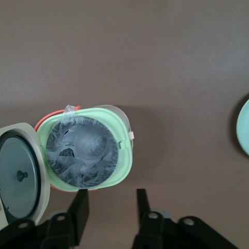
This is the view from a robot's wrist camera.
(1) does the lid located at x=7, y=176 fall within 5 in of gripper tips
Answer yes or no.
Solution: no
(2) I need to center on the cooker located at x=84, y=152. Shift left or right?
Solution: left
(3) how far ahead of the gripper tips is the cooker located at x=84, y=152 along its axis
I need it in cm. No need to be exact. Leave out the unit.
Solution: 22
